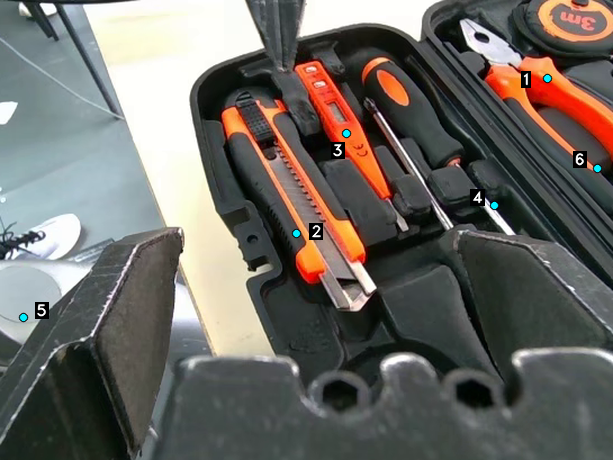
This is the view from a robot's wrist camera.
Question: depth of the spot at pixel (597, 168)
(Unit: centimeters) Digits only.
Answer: 22.9

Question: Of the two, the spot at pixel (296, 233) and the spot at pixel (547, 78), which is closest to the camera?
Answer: spot at pixel (296, 233)

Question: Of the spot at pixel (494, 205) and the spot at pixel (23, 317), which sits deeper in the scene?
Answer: spot at pixel (23, 317)

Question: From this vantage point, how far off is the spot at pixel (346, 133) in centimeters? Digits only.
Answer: 23.8

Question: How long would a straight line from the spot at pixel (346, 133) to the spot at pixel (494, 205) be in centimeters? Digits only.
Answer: 8.2

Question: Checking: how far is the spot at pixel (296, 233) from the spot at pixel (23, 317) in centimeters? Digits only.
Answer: 25.1

